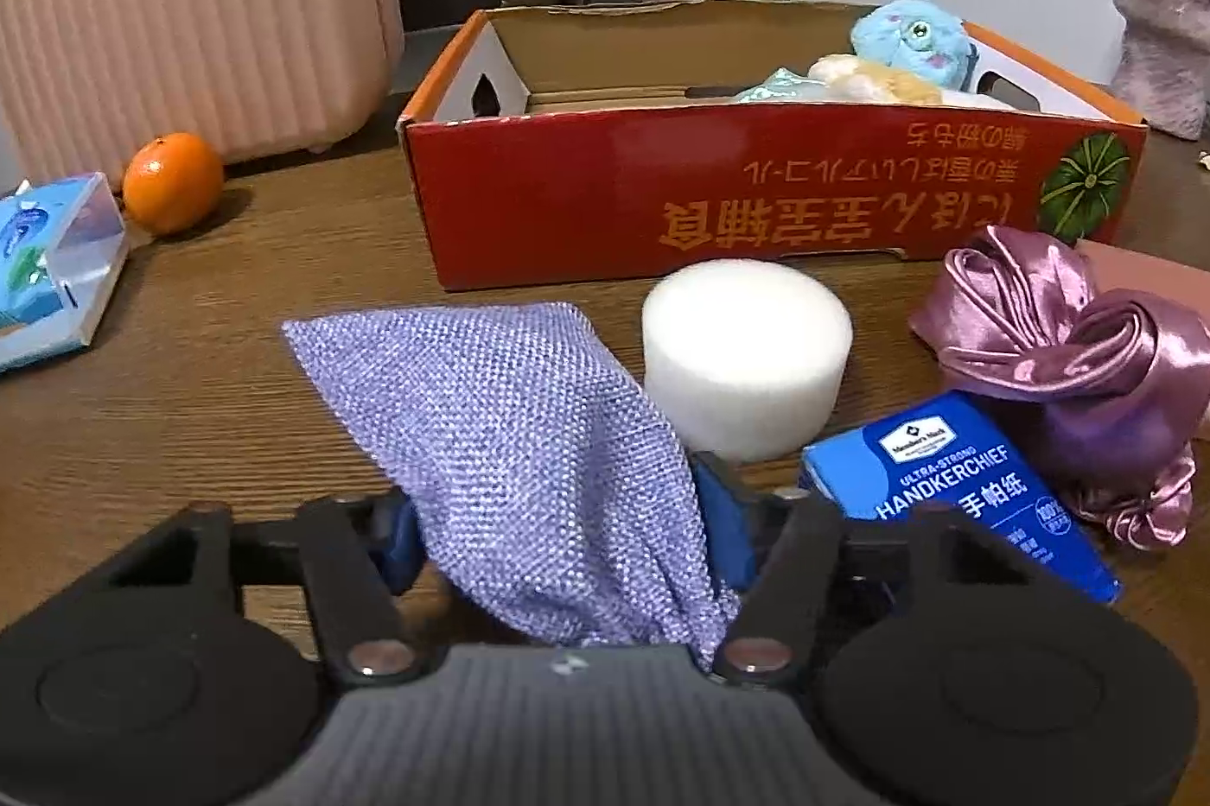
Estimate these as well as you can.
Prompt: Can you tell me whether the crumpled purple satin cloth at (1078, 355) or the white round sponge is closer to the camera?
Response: the crumpled purple satin cloth

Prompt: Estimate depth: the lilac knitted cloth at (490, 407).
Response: 13.0 cm

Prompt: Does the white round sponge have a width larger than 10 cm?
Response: no

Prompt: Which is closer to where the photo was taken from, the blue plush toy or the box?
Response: the box

